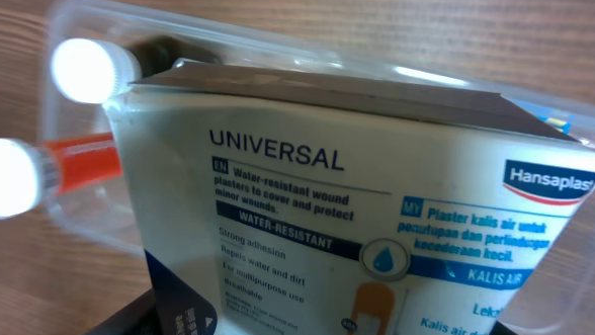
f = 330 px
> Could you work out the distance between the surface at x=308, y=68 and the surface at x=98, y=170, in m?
0.155
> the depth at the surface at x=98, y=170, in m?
0.187
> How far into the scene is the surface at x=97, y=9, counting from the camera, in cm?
26.3
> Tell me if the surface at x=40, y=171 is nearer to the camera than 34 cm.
Yes
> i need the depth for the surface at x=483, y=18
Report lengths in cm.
21.8
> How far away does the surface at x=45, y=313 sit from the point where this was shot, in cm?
34.4
